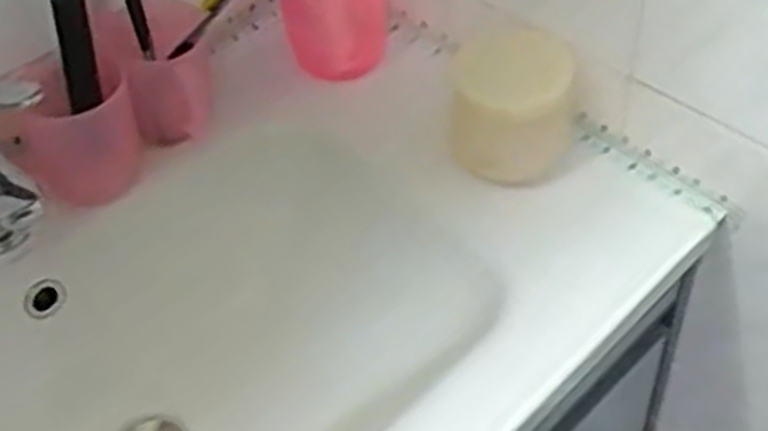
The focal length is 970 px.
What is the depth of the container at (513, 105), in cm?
77.5
